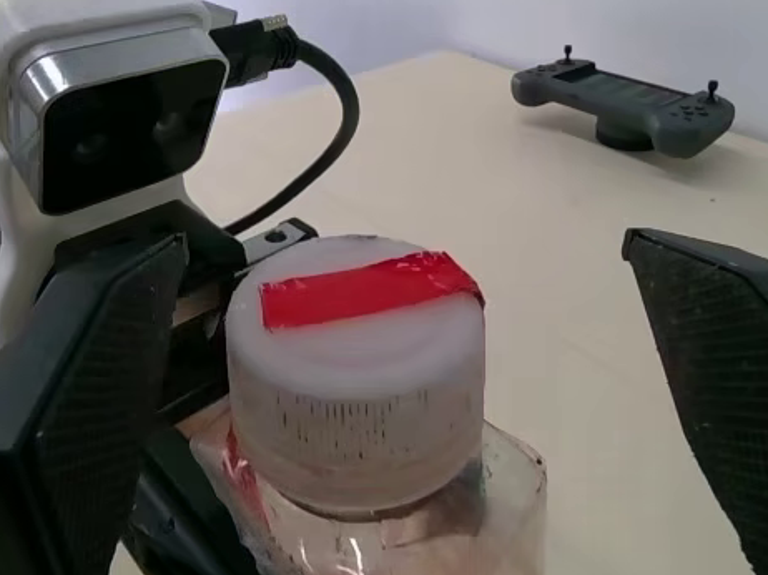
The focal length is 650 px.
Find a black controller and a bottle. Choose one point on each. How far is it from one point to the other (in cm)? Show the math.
Black controller: pixel (642, 117), depth ≈ 55.2 cm
Bottle: pixel (354, 461), depth ≈ 9.4 cm
Offset across the image ≈ 27.3 cm
Depth offset = 55.2 - 9.4 = 45.8 cm
Straight-line distance = √(offset across the image² + depth offset²) = √(27.3² + 45.8²) = 53.3 cm
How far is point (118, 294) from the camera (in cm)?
7.6
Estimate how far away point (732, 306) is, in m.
0.08
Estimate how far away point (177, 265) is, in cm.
9.8
